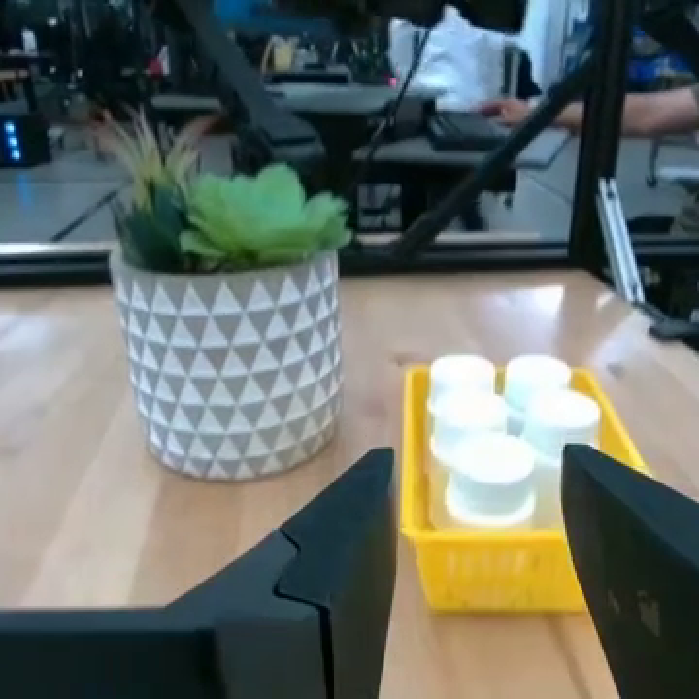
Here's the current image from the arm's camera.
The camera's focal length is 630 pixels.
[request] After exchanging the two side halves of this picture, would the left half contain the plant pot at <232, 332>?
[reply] no
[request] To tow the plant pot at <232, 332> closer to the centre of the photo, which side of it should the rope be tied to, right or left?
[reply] right
